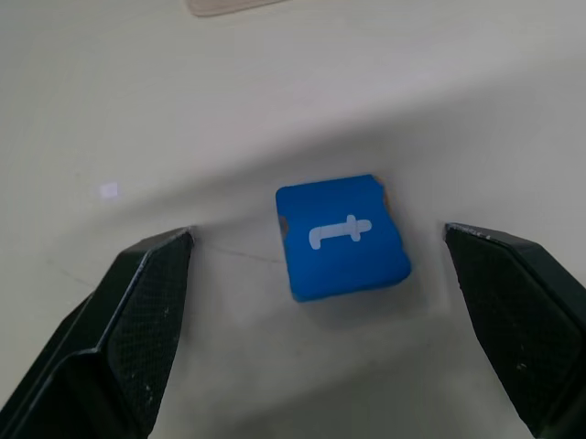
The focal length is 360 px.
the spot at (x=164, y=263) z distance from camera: 8.0 cm
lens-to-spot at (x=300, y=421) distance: 8.9 cm
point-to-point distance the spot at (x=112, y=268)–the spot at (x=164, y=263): 1.2 cm
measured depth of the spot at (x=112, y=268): 7.0 cm
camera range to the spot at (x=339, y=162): 11.5 cm
